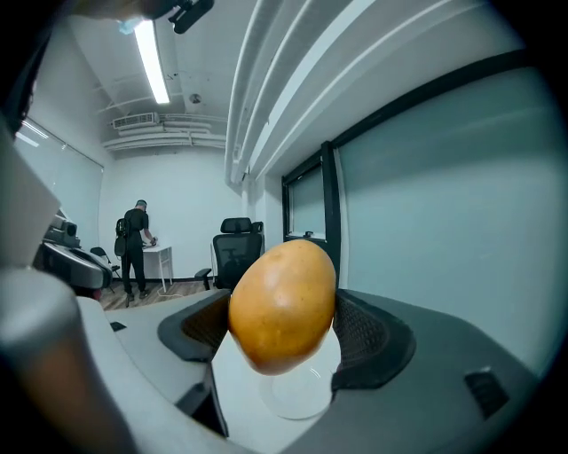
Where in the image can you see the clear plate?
[301, 401]

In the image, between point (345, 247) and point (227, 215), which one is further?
point (227, 215)

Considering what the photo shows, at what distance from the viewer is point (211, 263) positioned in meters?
2.585

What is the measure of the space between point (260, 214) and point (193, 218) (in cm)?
149.1

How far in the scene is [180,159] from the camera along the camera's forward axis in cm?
232.1

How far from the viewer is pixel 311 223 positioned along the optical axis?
150.9cm

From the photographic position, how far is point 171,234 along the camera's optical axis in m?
2.242

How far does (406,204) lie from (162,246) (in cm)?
353.0

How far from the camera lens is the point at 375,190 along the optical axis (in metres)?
0.796

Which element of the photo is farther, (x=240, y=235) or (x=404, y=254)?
(x=240, y=235)

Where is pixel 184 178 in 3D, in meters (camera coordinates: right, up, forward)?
(-2.087, 0.964, 2.369)

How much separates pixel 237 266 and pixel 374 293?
126.7 centimetres

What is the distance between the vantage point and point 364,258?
903 mm

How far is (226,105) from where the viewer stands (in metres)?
1.957

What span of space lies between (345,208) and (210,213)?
257.4 centimetres

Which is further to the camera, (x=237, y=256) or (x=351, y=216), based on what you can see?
(x=237, y=256)

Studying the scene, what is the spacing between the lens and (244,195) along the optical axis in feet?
8.156

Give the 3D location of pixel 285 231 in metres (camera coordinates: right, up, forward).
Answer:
(0.031, -0.112, 1.978)
